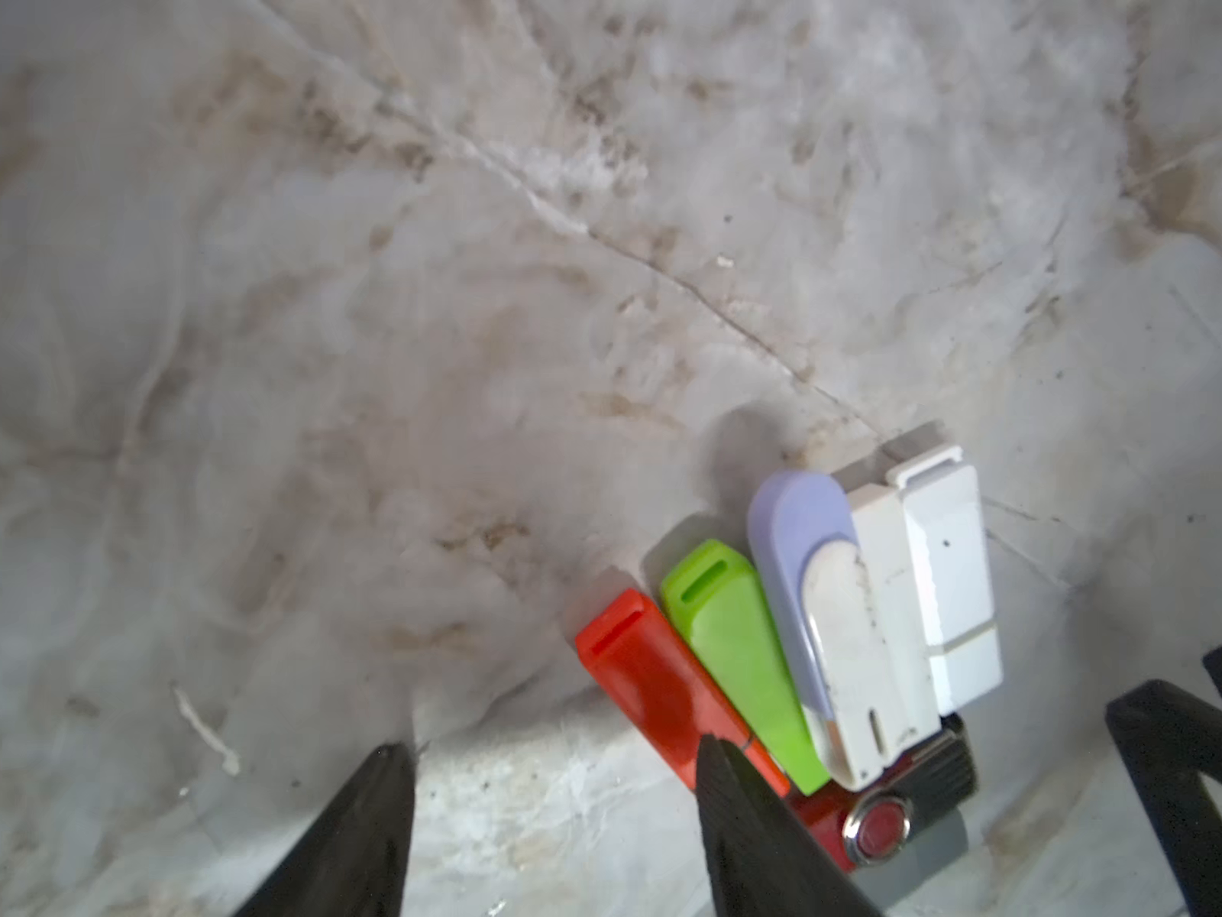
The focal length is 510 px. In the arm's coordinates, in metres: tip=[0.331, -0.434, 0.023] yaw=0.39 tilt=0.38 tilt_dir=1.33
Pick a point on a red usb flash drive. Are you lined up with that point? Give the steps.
Red usb flash drive: at (633, 651)
Going straight down, the gripper lands at: (556, 757)
Gap right in the image ≈ 0.012 m
Gap up in the image ≈ 0.023 m
Image right, in the arm's axes = (cos(yaw), sin(yaw)) = (cos(0.39), sin(0.39)) = (0.925, 0.380)
Image up, in the arm's axes = (-sin(yaw), cos(yaw)) = (-0.380, 0.925)
Move = gap right × image right + gap up × image up = 0.012 × (0.925, 0.380) + 0.023 × (-0.380, 0.925) = (0.002, 0.026) m
Goal = tip + move = (0.331, -0.434) + (0.002, 0.026) = (0.333, -0.408) m
Distance to move = √(0.002² + 0.026²) = 0.026 m
Lined up (within 0.02 m)? 0.026 ≥ 0.02, so no
